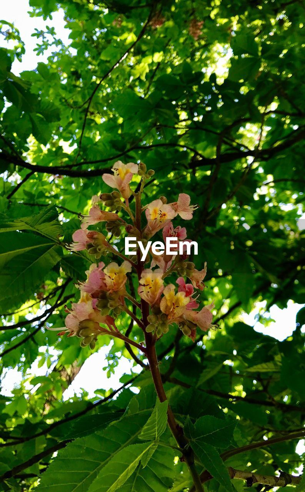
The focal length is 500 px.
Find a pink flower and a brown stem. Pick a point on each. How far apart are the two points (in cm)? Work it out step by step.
Pink flower: pixel (85, 314), depth ≈ 39.0 cm
Brown stem: pixel (123, 338), depth ≈ 38.8 cm
Offset across the image ≈ 3.5 cm
Depth offset = 39.0 - 38.8 = 0.2 cm
Distance = sqrt(offset across the image^2 + depth offset^2) = sqrt(3.5^2 + 0.2^2) = 3.5 cm
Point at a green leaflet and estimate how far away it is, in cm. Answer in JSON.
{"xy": [213, 431], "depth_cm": 37.2}
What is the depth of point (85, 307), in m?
0.390
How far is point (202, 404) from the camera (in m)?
0.474
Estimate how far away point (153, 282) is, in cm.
37.9
